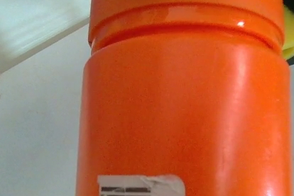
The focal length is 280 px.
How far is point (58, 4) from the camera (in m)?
0.54
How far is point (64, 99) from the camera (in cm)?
44.3
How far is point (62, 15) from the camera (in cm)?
56.0
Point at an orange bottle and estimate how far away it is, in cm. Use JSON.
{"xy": [183, 134], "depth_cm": 5.3}
